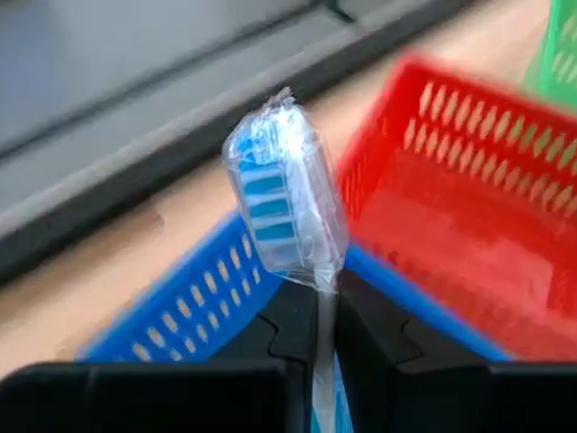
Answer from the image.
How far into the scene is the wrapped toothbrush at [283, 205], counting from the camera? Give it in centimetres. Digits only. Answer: 9.2
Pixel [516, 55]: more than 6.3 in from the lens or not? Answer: Yep
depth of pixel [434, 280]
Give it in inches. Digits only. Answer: 6.1
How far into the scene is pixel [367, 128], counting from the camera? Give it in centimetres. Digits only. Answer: 18.1
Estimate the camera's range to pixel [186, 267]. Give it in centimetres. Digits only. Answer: 13.9
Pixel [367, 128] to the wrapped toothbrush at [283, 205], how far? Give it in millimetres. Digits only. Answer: 103
